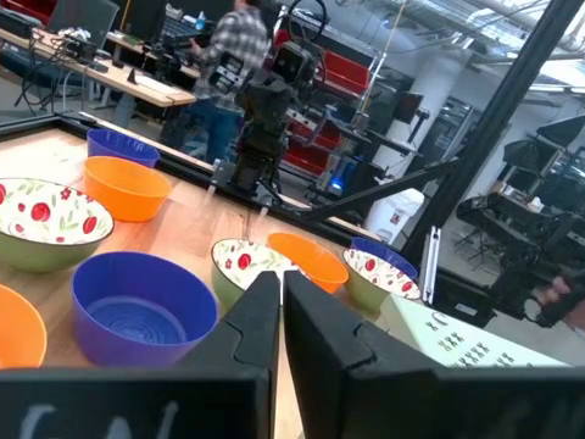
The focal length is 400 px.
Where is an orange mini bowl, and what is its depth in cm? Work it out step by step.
Pixel: (305, 251)
Opposite edges: (279, 233), (342, 283)
Size in the image = √((342 − 279)² + (283 − 233)²) = 80 px
Real size ≈ 11.2 cm
Distance = focal length × real size ÷ size in the image = 400 × 11.2 ÷ 80 = 56.0 cm
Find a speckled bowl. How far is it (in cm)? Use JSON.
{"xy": [383, 273], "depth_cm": 60.6}
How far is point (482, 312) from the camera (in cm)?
81.8
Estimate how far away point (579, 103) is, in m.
4.00
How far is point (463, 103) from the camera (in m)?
4.25
